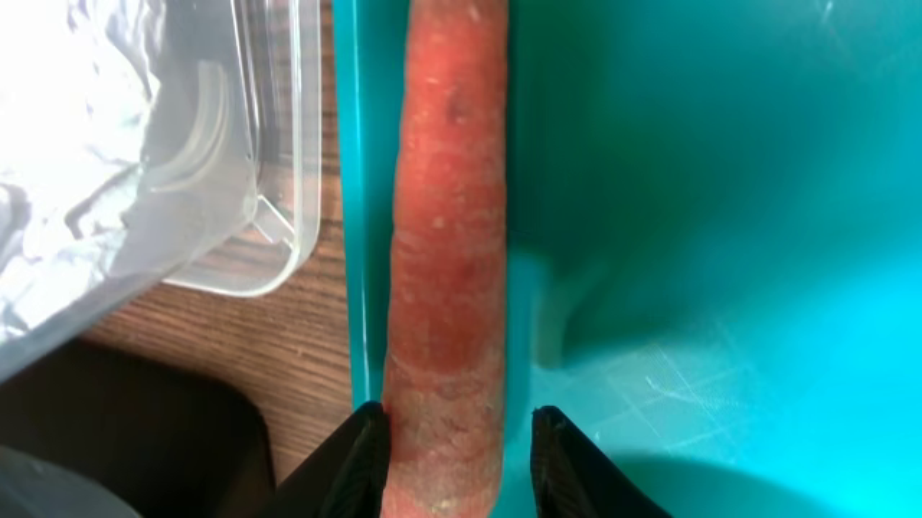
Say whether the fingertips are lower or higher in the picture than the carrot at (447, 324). lower
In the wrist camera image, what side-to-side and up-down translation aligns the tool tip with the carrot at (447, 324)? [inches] 0 left, then 1 up
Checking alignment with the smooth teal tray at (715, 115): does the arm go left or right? right
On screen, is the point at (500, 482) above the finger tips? no
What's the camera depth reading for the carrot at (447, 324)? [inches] 3
